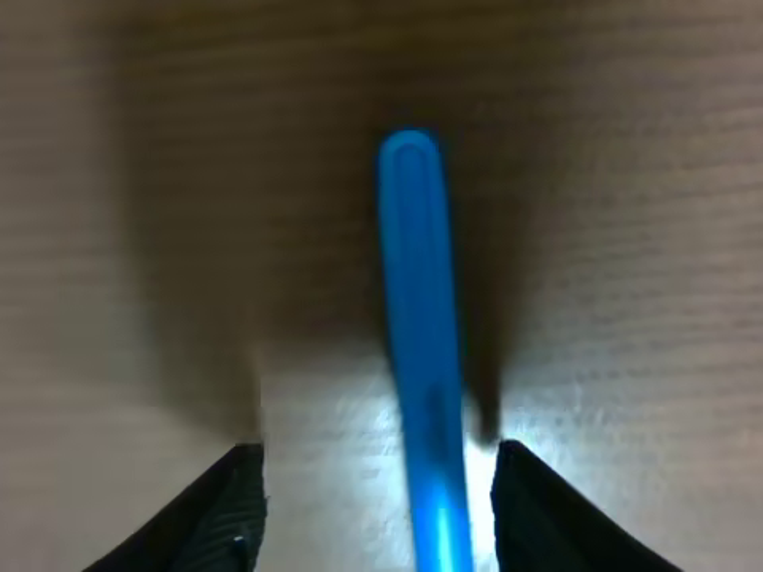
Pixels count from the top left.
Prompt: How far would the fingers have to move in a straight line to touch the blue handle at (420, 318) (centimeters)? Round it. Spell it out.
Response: Three centimetres

